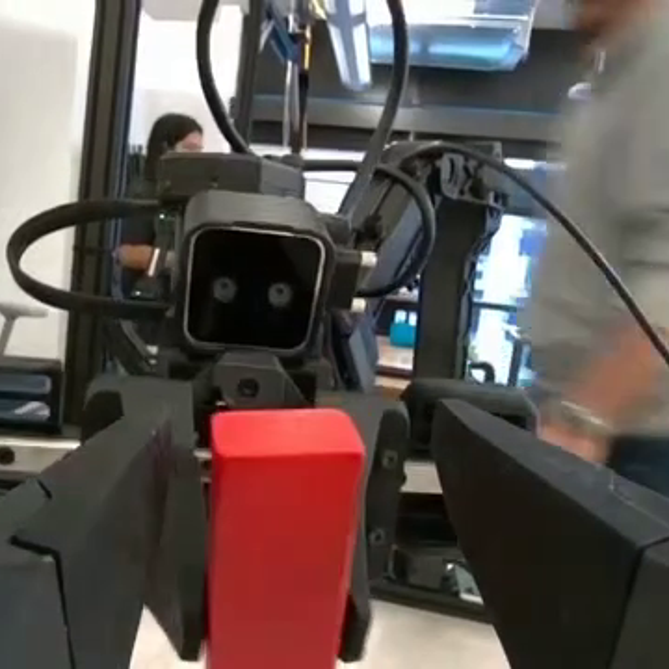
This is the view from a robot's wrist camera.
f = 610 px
how far r the fingers from the red block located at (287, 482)
In cm, please. Just the number.
1.8
